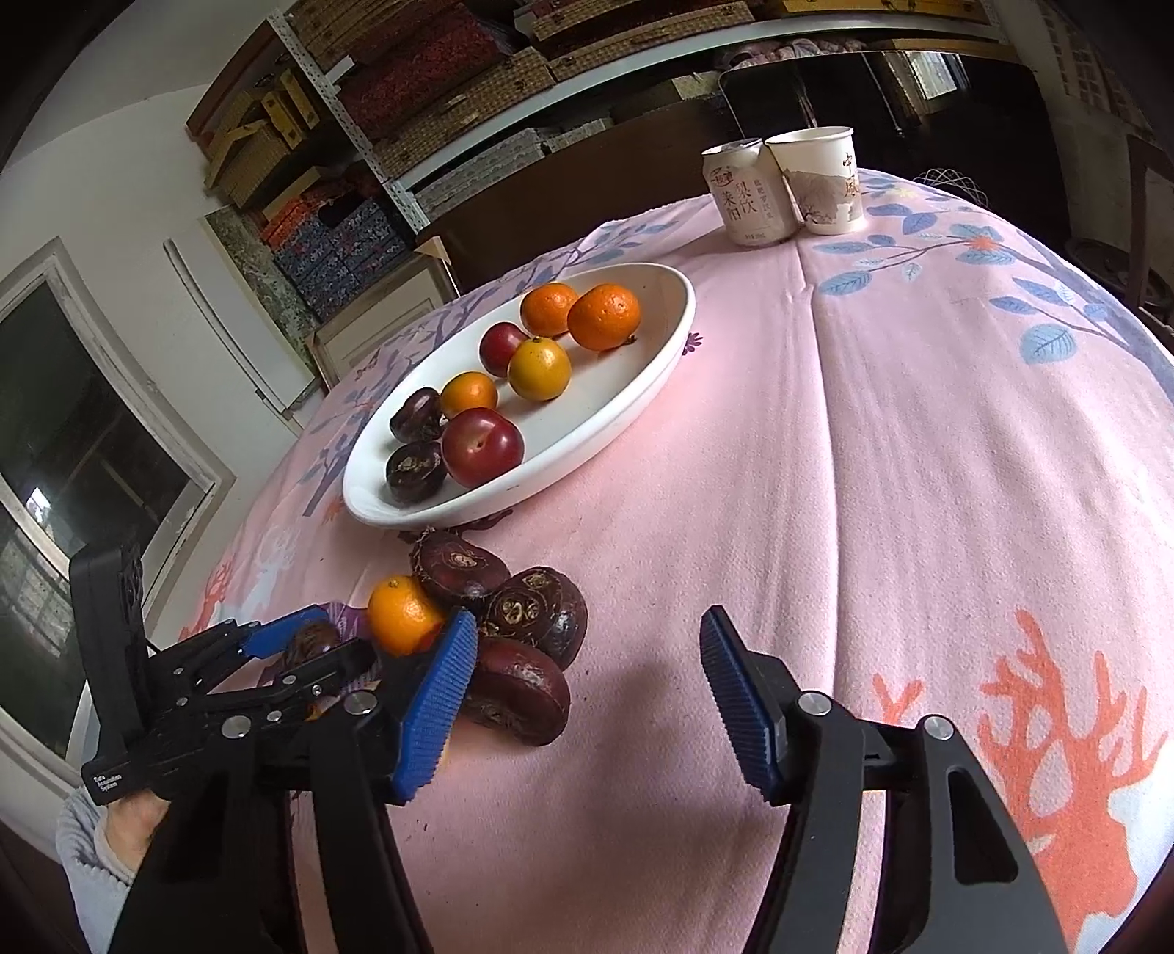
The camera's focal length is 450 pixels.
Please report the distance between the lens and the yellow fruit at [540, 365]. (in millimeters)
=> Its depth is about 245 millimeters.
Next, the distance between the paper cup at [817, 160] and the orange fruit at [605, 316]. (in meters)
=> Best guess: 0.209 meters.
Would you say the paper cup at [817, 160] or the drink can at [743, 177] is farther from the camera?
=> The drink can, I'd say.
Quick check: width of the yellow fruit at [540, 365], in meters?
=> Looks like 0.035 meters.
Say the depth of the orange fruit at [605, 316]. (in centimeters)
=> The orange fruit at [605, 316] sits about 24.9 centimeters away.
